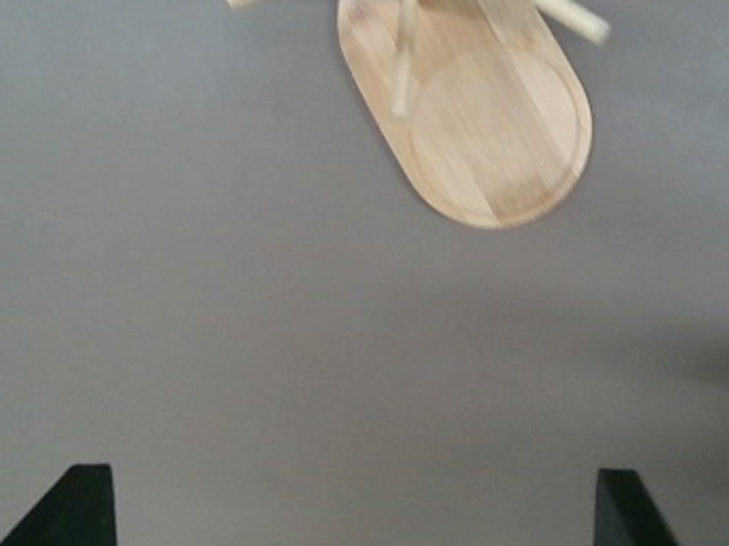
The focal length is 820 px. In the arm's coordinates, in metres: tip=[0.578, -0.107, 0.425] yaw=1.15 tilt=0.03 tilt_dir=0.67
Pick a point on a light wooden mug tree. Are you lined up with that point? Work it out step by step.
Light wooden mug tree: pixel (464, 95)
Where the gripper would land: (373, 232)
Offset right in the image ~ 0.066 m
Offset up in the image ~ 0.097 m
Image right, in the arm's axes = (cos(yaw), sin(yaw)) = (cos(1.15), sin(1.15)) = (0.408, 0.913)
Image up, in the arm's axes = (-sin(yaw), cos(yaw)) = (-0.913, 0.408)
Move = offset right * image right + offset up * image up = 0.066 * (0.408, 0.913) + 0.097 * (-0.913, 0.408) = (-0.062, 0.100) m
Goal = tip + move = (0.578, -0.107) + (-0.062, 0.100) = (0.516, -0.007) m
Distance to move = sqrt((-0.062)**2 + 0.100**2) = 0.118 m
Lined up (within 0.02 m)? 0.118 >= 0.02, so no
